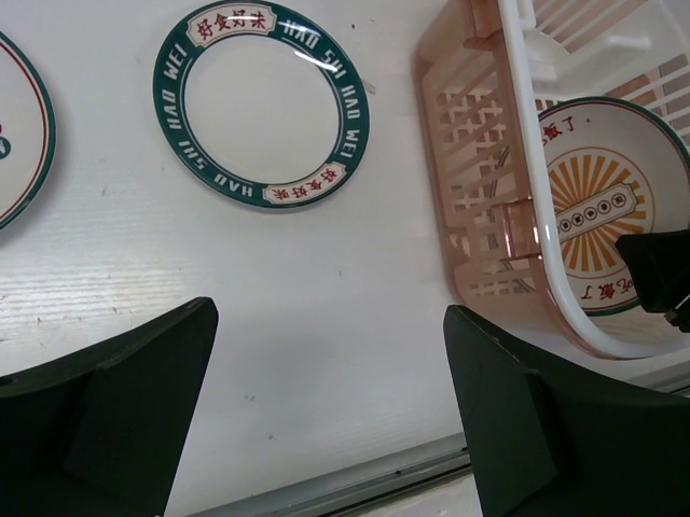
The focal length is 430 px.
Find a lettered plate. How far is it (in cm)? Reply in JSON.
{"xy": [267, 102], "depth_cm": 40.5}
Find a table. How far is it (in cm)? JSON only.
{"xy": [323, 312], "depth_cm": 40.4}
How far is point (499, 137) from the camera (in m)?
0.342
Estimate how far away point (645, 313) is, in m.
0.379
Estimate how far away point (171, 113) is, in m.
0.354
